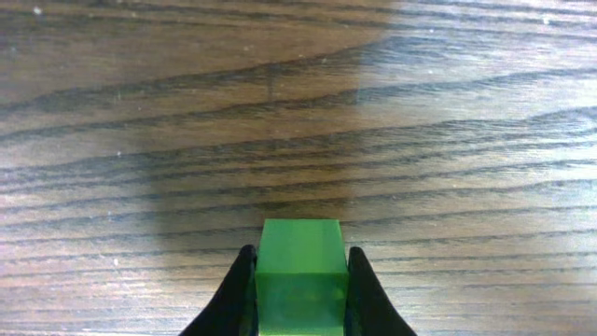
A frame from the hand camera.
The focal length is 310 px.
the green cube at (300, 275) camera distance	0.083 m
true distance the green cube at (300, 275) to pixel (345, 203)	0.031 m
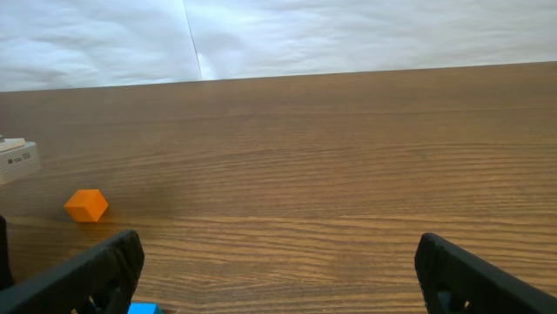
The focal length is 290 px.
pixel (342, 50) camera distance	0.567 m
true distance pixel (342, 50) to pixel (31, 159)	0.519 m
